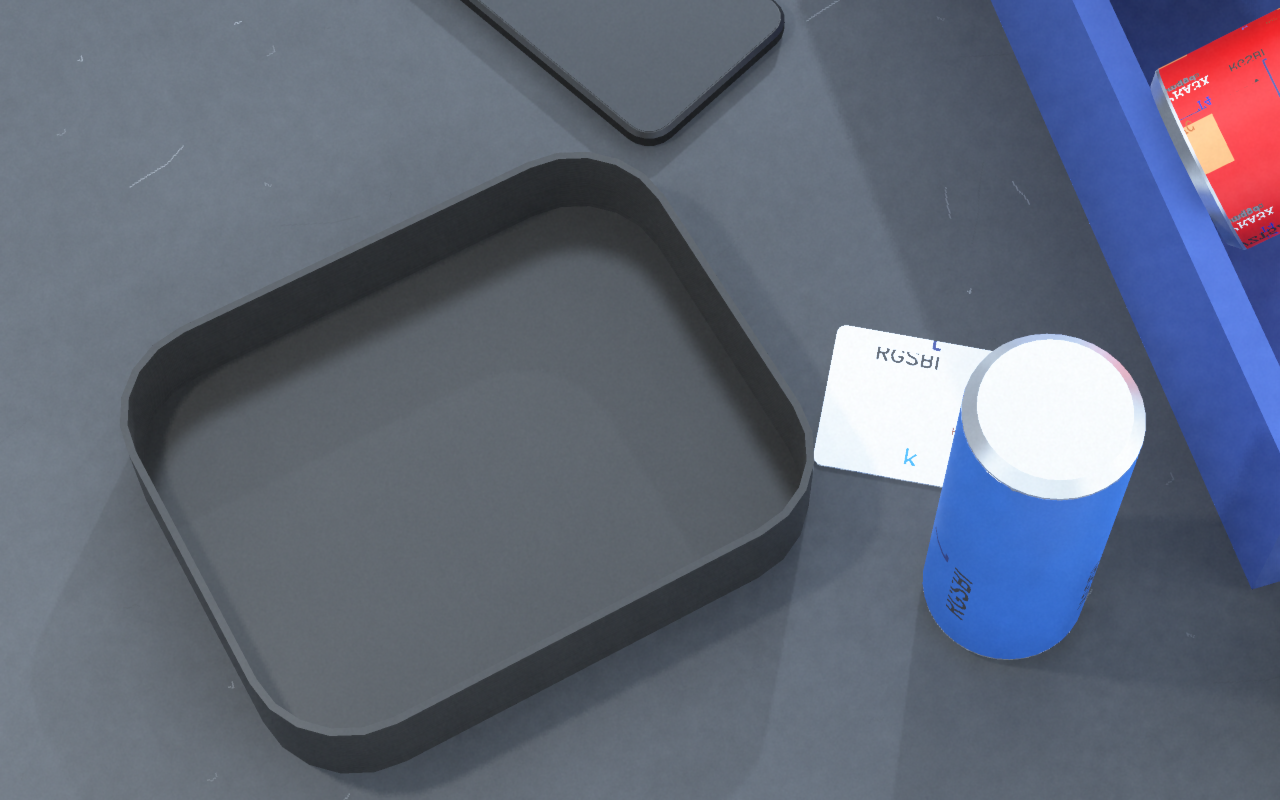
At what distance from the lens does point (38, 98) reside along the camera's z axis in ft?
3.325

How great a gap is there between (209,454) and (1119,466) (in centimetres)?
31.6

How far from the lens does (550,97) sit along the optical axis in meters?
1.014

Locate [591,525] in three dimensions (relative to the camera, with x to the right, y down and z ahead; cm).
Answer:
(-1.6, 4.2, 93.5)

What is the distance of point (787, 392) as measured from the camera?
92.1 cm

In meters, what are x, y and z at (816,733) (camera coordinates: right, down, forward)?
(0.057, 0.107, 0.906)

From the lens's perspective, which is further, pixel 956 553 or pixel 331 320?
pixel 331 320

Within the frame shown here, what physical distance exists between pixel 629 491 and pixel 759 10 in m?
0.195

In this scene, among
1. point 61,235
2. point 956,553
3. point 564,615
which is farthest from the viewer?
point 61,235

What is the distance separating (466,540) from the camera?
93.3 cm

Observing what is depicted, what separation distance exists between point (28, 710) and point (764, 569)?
0.797 ft

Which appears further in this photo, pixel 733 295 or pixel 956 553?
pixel 733 295

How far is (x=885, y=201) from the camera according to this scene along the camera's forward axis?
0.994 m

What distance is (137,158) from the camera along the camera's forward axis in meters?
1.002

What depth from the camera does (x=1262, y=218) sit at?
2.968ft

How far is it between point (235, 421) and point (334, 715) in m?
0.112

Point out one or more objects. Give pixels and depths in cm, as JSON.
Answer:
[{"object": "can", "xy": [1030, 493], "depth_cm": 80.1}]

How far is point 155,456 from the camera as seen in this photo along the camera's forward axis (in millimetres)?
947
